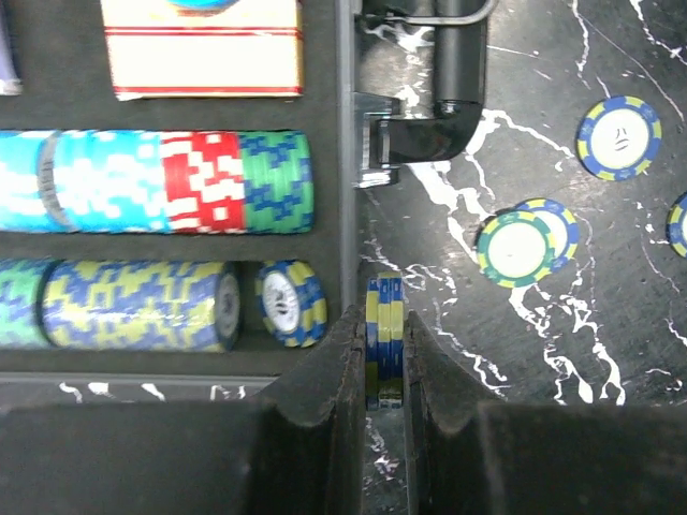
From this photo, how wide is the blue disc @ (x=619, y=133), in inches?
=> Around 1.6in across.
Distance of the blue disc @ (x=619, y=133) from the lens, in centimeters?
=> Estimated at 22.2cm.
